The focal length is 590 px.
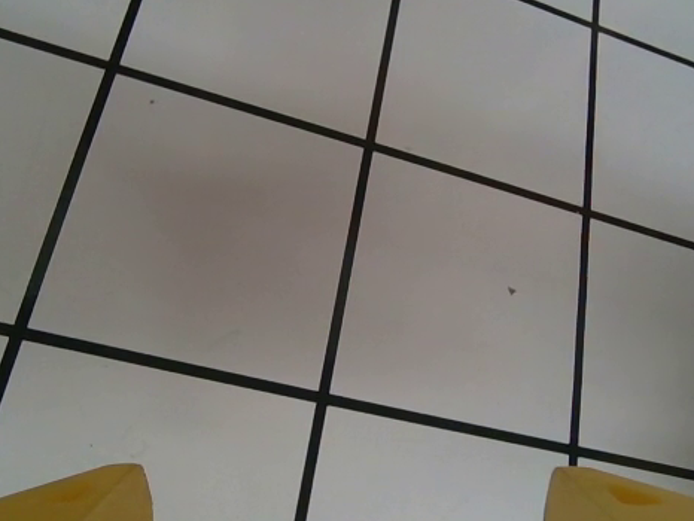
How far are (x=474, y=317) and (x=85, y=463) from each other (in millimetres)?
144

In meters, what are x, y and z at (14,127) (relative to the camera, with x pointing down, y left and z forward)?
(-0.045, 0.113, 0.199)

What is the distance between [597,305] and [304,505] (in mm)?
143

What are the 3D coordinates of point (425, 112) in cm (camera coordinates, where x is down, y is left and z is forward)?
(-6.1, -3.2, 24.7)

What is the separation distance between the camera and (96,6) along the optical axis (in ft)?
0.721

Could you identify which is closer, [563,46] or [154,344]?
[154,344]

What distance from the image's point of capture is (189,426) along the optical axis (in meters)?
0.187

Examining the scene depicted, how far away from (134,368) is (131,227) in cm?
4.8

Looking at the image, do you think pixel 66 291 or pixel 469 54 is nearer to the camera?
pixel 66 291

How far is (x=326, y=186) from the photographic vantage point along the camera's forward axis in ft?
0.737

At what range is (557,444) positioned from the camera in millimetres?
221

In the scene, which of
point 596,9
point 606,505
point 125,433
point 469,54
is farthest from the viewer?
point 596,9

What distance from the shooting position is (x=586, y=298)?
0.243m

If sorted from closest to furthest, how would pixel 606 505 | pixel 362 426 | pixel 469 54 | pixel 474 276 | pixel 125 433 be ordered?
pixel 606 505 < pixel 125 433 < pixel 362 426 < pixel 474 276 < pixel 469 54

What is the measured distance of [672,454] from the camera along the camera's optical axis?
0.765 feet

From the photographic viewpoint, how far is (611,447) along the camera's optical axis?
226 mm

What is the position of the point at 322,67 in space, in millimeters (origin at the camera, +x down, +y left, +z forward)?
(-77, 10, 239)

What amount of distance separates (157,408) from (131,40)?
0.443ft

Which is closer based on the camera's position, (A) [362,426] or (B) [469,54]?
(A) [362,426]

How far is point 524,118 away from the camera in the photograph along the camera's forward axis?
261 mm

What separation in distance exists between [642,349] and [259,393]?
0.159m

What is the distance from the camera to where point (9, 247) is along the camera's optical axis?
7.38 inches

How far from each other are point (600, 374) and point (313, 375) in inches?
4.63
